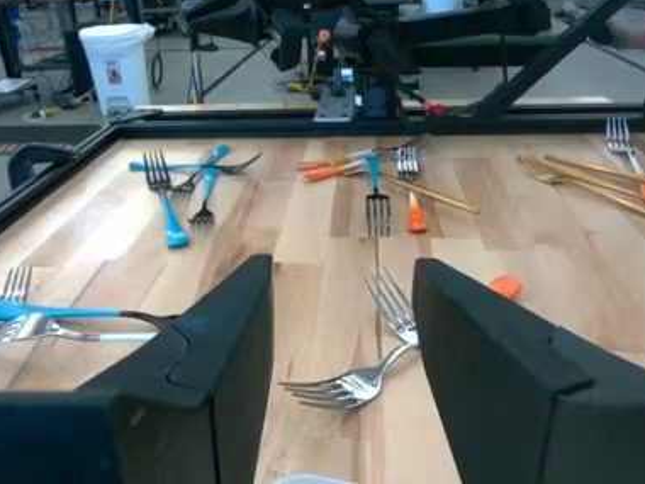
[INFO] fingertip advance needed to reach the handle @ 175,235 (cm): 35
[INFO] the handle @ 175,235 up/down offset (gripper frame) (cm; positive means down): 16
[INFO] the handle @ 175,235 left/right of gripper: left
